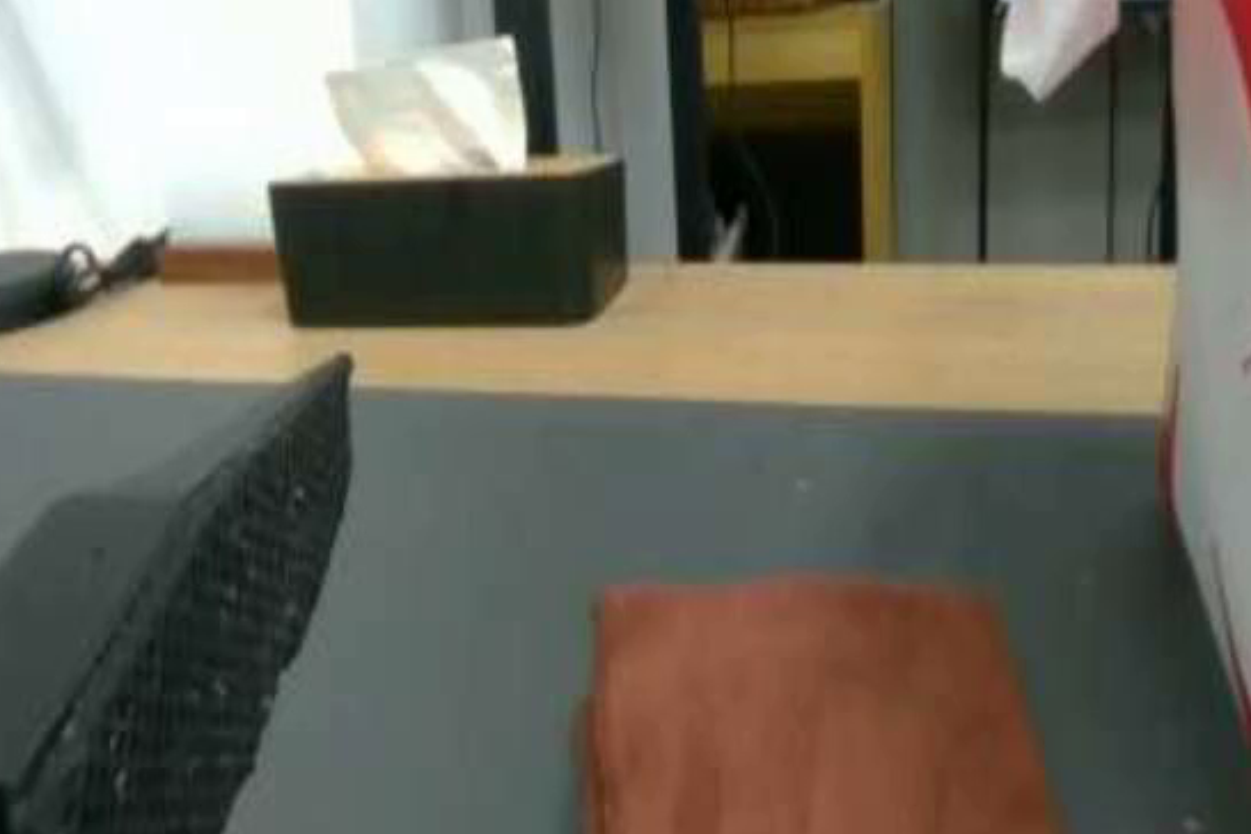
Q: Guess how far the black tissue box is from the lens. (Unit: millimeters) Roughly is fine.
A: 761 millimetres
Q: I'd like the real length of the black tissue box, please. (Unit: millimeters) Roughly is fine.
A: 242 millimetres
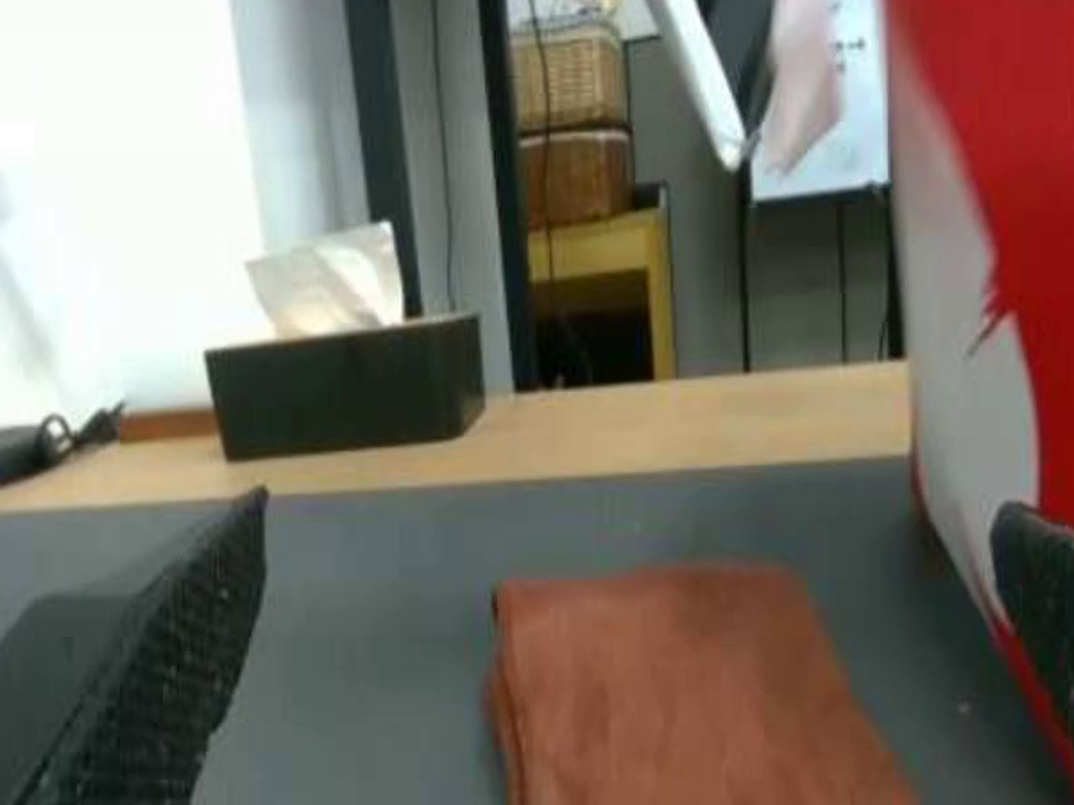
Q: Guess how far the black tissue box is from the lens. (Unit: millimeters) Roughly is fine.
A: 764 millimetres
